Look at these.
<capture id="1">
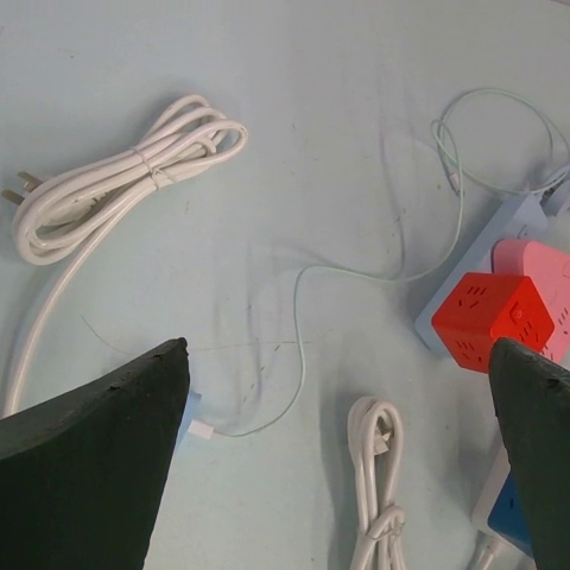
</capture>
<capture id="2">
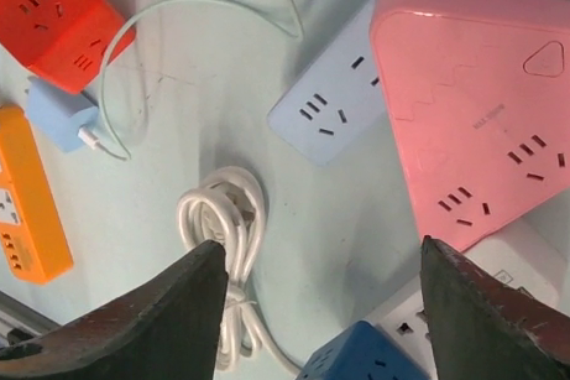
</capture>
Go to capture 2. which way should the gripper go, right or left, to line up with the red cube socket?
left

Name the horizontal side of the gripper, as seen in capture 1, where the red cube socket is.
right

